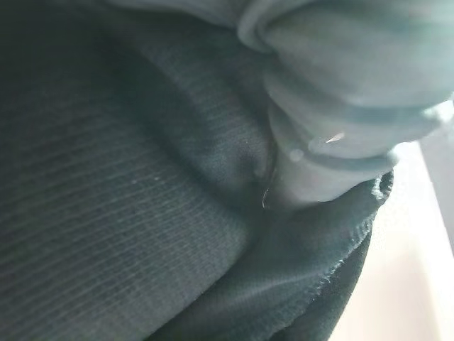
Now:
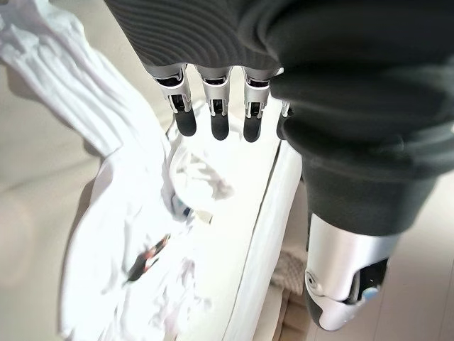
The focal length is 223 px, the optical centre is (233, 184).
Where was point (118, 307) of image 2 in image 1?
out of view
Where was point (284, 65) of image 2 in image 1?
on the gripper
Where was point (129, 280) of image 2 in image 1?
out of view
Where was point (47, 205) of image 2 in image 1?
out of view
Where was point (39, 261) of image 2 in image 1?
out of view
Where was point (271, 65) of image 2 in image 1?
moved
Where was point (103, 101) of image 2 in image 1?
out of view
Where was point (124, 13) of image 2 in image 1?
moved
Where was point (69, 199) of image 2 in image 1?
out of view
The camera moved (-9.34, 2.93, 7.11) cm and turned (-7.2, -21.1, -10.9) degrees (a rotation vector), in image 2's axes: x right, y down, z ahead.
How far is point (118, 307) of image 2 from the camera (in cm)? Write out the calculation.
Match in image 1: out of view, so can't triangulate
Depth by eye ~ 40.8 cm
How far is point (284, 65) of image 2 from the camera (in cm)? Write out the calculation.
Match in image 1: it moves with the camera, so can't triangulate
Depth by eye ~ 6.0 cm
